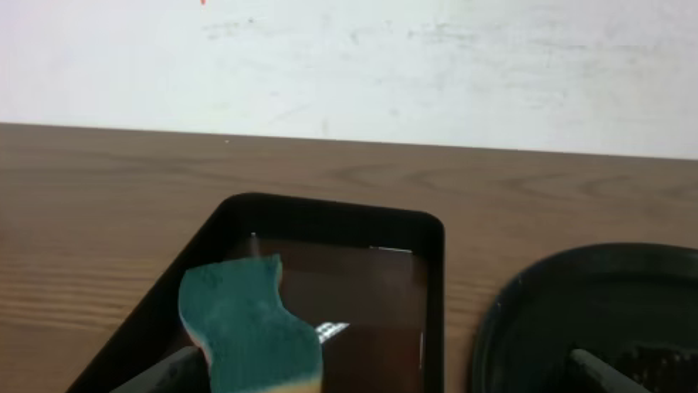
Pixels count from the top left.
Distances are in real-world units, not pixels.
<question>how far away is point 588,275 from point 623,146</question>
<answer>about 317 mm</answer>
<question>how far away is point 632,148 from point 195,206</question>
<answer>about 559 mm</answer>
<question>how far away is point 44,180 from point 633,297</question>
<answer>about 575 mm</answer>
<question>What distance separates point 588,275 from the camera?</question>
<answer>about 370 mm</answer>
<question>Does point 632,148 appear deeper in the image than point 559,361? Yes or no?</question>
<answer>yes</answer>
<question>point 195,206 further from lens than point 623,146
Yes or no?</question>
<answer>no</answer>
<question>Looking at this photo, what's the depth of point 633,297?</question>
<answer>about 353 mm</answer>
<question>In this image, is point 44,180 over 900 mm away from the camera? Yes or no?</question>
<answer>no</answer>
